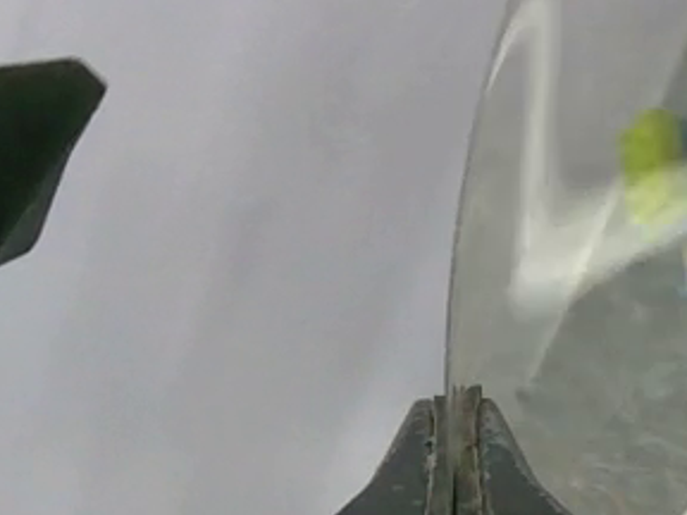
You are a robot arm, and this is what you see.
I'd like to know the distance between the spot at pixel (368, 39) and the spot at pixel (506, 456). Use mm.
606 mm
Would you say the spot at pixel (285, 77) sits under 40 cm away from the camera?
no
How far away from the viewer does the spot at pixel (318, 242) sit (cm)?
73.7 cm
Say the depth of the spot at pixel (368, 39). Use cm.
69.7 cm
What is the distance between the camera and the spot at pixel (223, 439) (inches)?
30.5 in
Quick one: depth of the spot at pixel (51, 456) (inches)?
29.6 in
